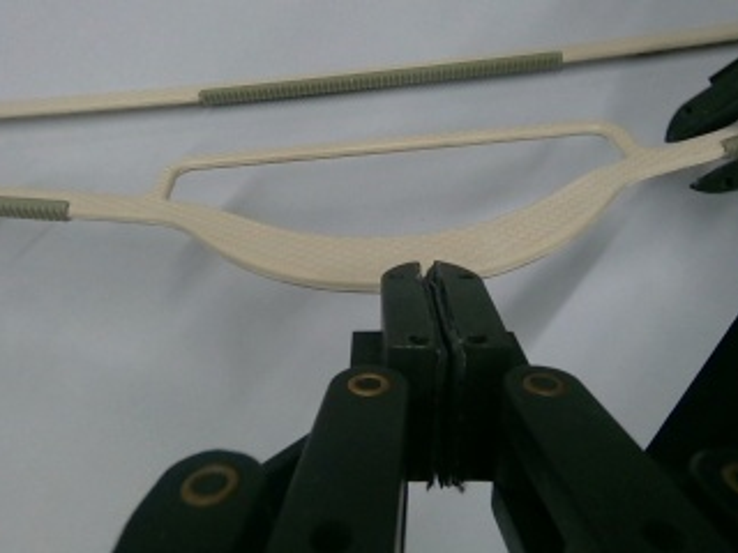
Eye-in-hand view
how much further is point (63, 383) than point (635, 167) from the cam 4.0 cm
Which is the more distant of point (206, 125) and point (91, 501)? Point (206, 125)
How far back from the lens is point (95, 379)? 18.1 cm
Is point (187, 162) less than 10 cm away from where the picture was taken? Yes or no? No
